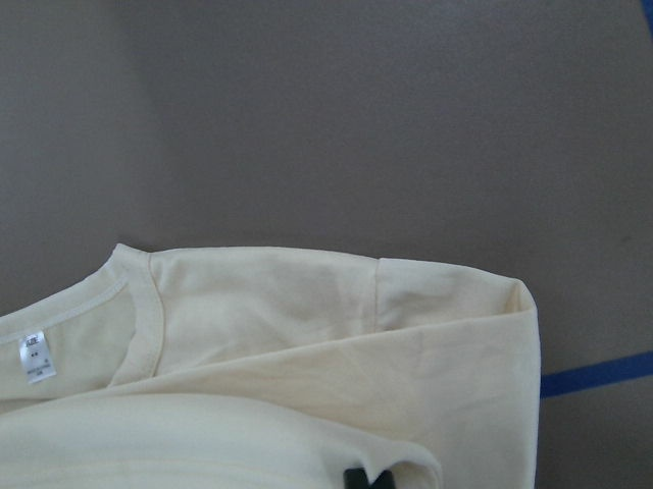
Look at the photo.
1. I'm trying to tell which is farther from the camera, the spot at pixel (534, 147) or the spot at pixel (2, 427).
spot at pixel (2, 427)
2. Tell me the distance from the camera to the spot at pixel (291, 383). [cm]
22.7
3. Find the depth of the spot at pixel (476, 24). [cm]
19.6
4. does the camera sit more than 11 cm from the spot at pixel (341, 377)
Return a boolean.
true
